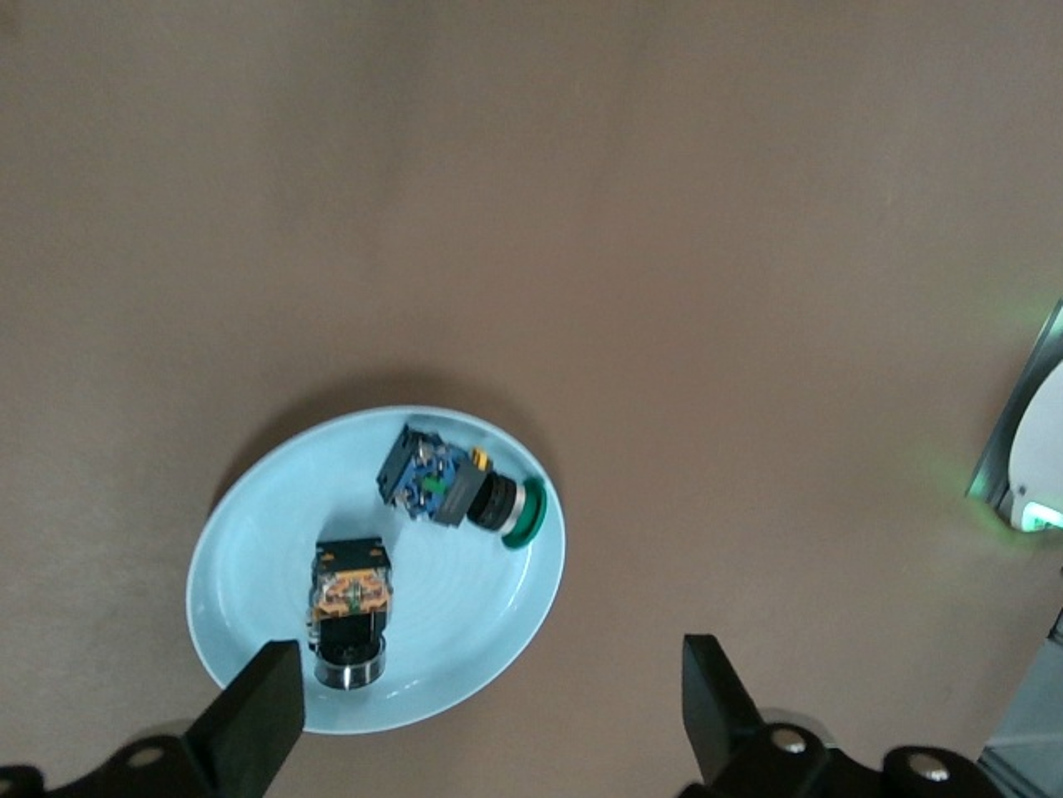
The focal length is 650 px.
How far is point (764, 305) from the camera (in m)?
0.372
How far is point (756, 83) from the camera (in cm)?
32.3
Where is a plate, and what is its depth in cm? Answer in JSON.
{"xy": [474, 599], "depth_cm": 36.2}
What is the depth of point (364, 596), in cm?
30.4
